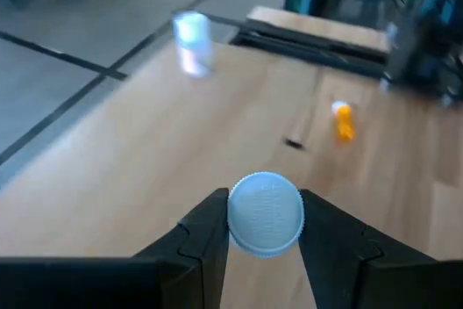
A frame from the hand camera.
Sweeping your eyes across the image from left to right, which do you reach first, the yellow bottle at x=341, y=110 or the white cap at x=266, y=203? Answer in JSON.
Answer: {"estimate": "the white cap"}
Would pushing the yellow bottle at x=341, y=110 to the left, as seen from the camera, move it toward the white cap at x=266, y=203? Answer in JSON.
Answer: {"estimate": "yes"}
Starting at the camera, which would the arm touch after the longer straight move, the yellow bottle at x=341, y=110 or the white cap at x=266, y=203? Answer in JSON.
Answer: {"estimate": "the yellow bottle"}
